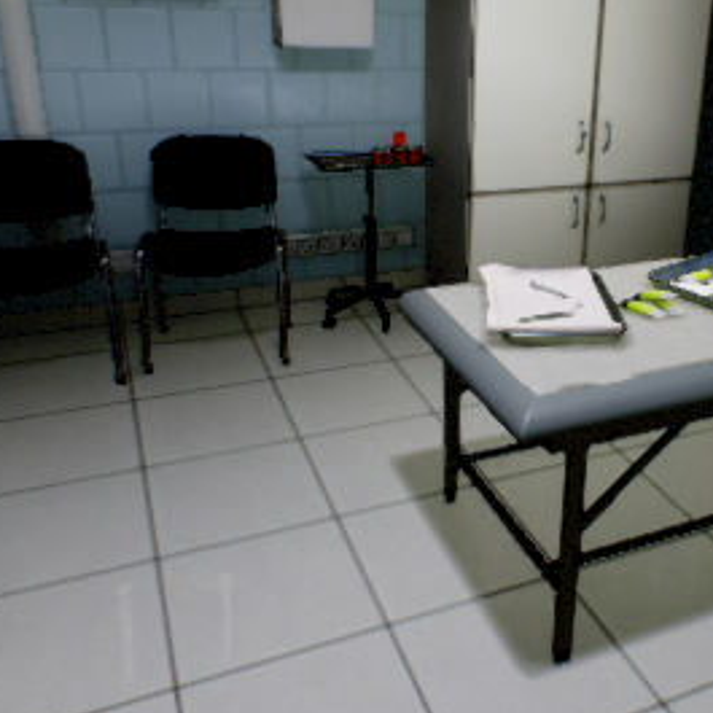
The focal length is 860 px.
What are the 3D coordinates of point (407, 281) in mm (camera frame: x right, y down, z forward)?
(291, -400, 4451)

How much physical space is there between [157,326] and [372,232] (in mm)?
1040

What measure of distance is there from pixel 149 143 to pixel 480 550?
7.72ft

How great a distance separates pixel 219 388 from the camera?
3539mm

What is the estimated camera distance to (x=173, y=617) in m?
2.39

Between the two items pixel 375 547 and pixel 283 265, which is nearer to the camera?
pixel 375 547

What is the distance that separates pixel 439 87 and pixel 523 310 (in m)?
2.00

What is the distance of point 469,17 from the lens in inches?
135

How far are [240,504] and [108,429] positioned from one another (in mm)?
718

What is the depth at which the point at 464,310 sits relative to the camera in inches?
88.6

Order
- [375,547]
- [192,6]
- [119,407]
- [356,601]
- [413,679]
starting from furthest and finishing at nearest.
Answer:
[192,6]
[119,407]
[375,547]
[356,601]
[413,679]

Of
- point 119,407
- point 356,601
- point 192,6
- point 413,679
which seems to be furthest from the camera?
point 192,6

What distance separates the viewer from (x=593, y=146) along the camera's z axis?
378 centimetres

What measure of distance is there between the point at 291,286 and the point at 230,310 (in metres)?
0.30

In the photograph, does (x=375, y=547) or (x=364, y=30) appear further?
(x=364, y=30)

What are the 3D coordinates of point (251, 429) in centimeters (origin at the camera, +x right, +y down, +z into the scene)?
(-34, 24, 324)

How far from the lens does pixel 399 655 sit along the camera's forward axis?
2.19 m

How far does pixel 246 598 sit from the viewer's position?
2425 millimetres

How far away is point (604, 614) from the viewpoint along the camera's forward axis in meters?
2.24

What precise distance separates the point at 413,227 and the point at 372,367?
974 mm

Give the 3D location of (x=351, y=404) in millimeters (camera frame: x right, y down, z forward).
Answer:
(10, 171, 3364)

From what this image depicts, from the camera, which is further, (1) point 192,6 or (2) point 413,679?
(1) point 192,6

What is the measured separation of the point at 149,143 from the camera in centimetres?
389
